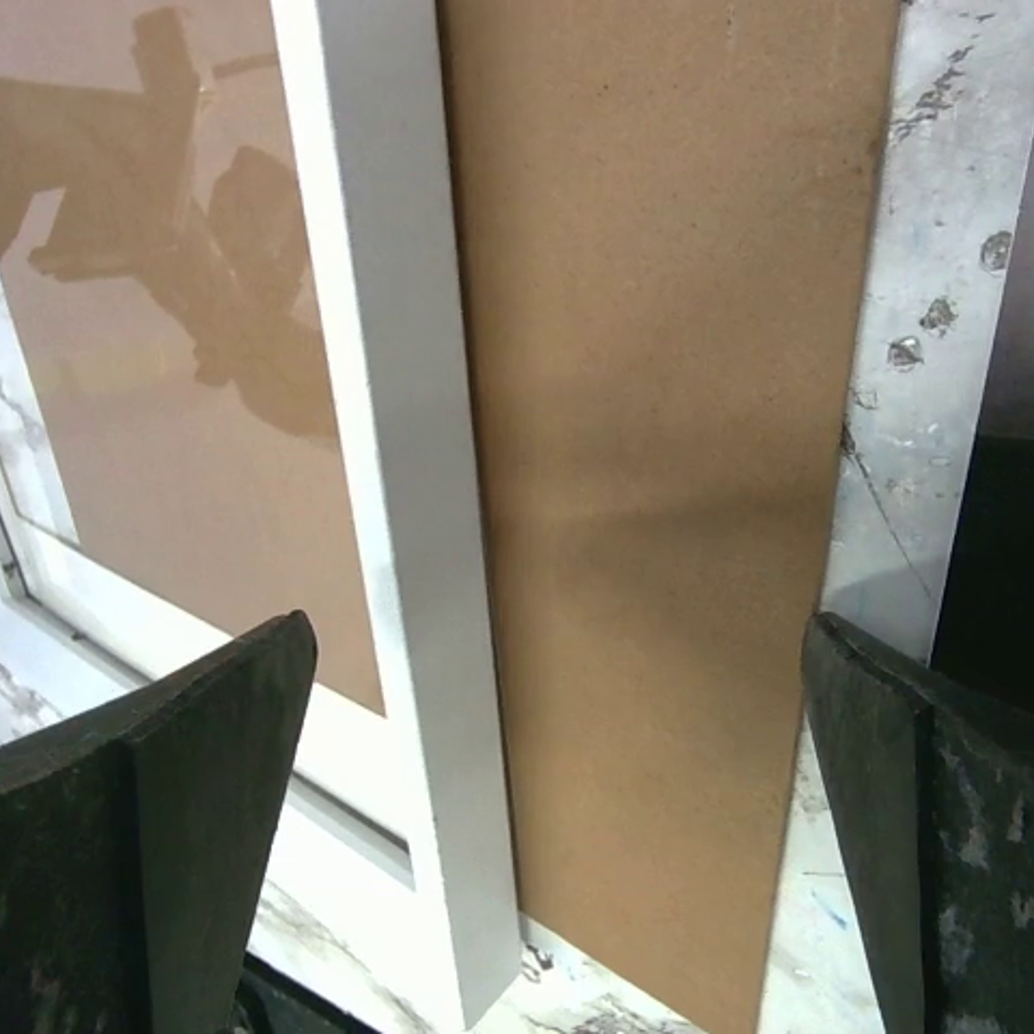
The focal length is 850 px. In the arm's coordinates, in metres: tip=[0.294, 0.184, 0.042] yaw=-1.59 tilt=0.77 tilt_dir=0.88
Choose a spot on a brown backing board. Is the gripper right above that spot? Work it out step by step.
Brown backing board: pixel (668, 156)
Spot straight below the gripper: (636, 578)
Gap right in the image ≈ 0.008 m
Gap up in the image ≈ 0.077 m
Image right, in the arm's axes = (cos(yaw), sin(yaw)) = (cos(-1.59), sin(-1.59)) = (-0.019, -1.000)
Image up, in the arm's axes = (-sin(yaw), cos(yaw)) = (1.000, -0.019)
Move = gap right × image right + gap up × image up = 0.008 × (-0.019, -1.000) + 0.077 × (1.000, -0.019) = (0.077, -0.009) m
Goal = tip + move = (0.294, 0.184) + (0.077, -0.009) = (0.371, 0.175) m
Distance to move = √(0.077² + (-0.009)²) = 0.078 m
Lined up (within 0.02 m)? 0.078 ≥ 0.02, so no
